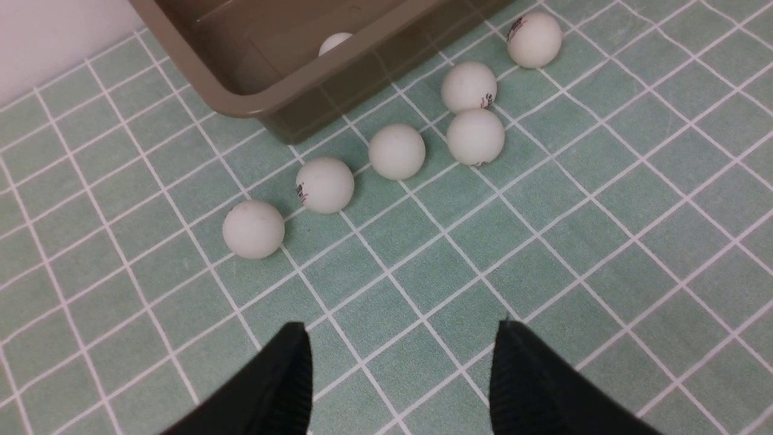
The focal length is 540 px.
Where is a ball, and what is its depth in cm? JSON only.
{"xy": [253, 224], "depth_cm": 35.2}
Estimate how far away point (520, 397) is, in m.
0.096
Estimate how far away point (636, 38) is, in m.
0.432
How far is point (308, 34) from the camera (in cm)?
46.5
